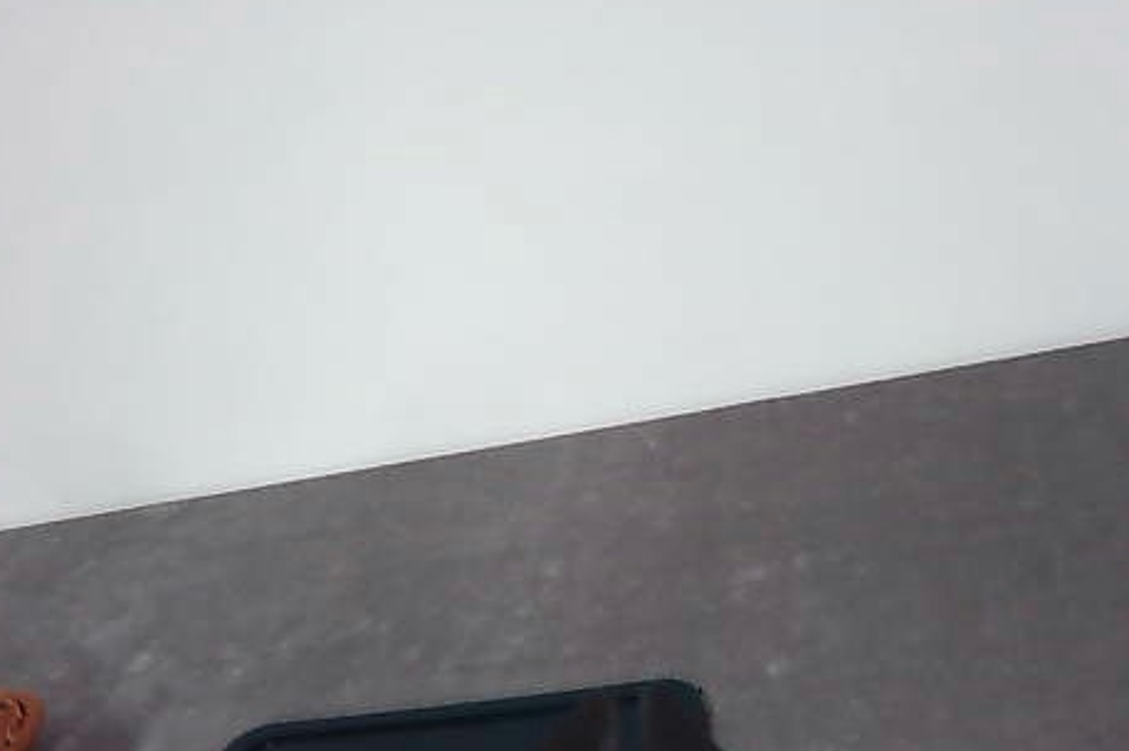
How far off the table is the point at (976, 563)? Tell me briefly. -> It's 0.0 inches up.
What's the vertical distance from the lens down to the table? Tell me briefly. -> It's 15.6 inches up.
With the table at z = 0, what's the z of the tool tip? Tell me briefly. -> I'd estimate 12.2 inches.
